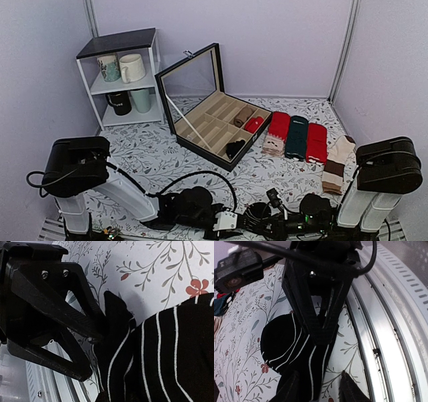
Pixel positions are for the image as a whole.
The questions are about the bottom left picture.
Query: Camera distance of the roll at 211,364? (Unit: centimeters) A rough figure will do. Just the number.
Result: 7
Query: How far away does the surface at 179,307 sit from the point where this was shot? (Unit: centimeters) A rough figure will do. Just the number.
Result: 10
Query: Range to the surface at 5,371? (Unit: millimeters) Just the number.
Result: 448
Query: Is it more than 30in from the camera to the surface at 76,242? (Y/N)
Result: N
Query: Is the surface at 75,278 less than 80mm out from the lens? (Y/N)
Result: N
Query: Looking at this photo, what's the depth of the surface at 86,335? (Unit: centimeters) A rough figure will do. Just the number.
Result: 10
